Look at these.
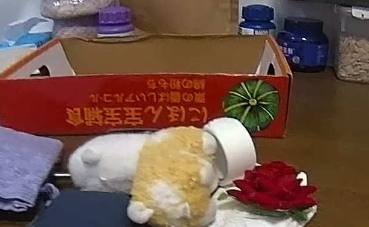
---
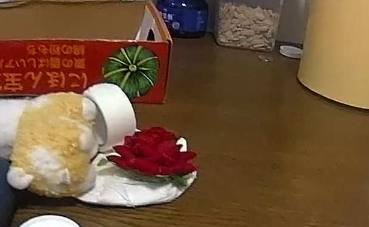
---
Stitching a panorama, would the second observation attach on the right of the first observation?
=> yes
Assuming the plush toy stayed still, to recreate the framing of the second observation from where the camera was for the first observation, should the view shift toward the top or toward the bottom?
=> toward the bottom
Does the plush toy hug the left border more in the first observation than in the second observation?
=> no
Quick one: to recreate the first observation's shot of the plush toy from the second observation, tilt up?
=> yes
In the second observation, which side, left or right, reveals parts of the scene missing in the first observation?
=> right
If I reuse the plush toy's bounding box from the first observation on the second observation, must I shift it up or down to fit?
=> up
